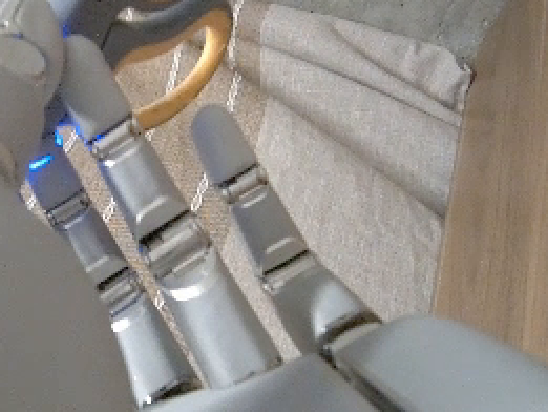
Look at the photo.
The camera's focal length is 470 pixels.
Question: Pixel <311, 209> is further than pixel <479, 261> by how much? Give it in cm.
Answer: 13

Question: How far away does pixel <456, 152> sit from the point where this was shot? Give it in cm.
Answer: 82

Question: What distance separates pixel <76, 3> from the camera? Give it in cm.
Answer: 12

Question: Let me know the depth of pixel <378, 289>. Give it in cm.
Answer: 64

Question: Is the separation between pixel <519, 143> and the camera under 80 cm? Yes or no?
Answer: yes

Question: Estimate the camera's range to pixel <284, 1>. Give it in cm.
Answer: 97

